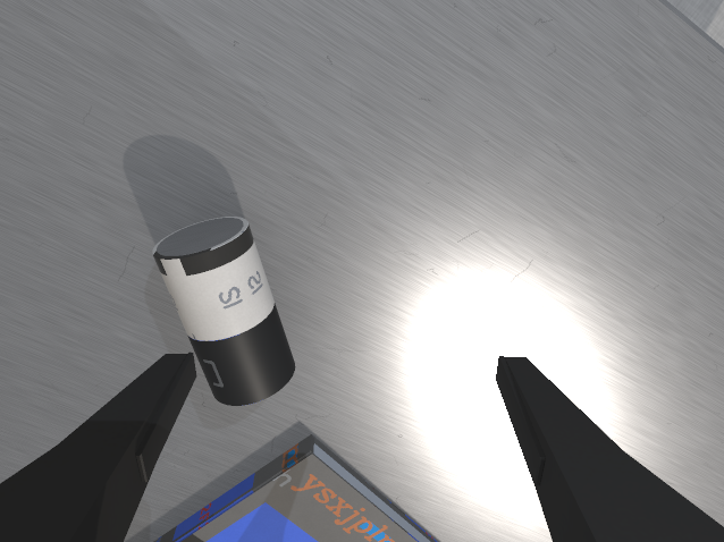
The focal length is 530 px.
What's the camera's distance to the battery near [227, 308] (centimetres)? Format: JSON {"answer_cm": 17.5}
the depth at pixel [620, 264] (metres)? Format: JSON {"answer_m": 0.213}
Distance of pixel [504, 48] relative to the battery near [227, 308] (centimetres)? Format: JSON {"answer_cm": 12.5}
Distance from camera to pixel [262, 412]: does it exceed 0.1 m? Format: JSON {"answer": true}
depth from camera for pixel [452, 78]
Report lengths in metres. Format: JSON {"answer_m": 0.178}
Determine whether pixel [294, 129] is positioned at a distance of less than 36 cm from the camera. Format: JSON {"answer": true}
